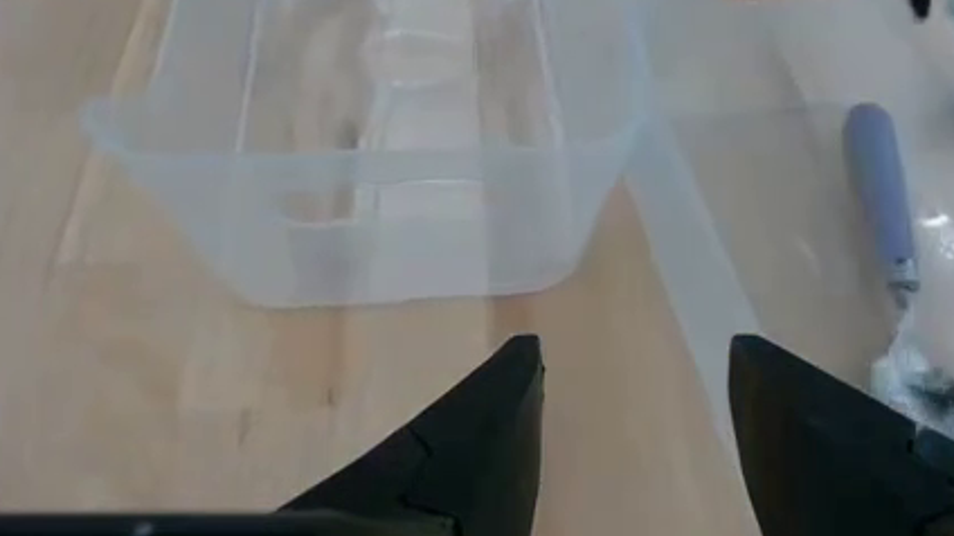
Input: Tool tip moves 130 millimeters along its heading. Still short of the handle at column 869, row 138 afterwards?
Output: Yes
Input: How much left-right adjustment before the fingers are lined up with the handle at column 869, row 138? Use mm.
Output: 110 right
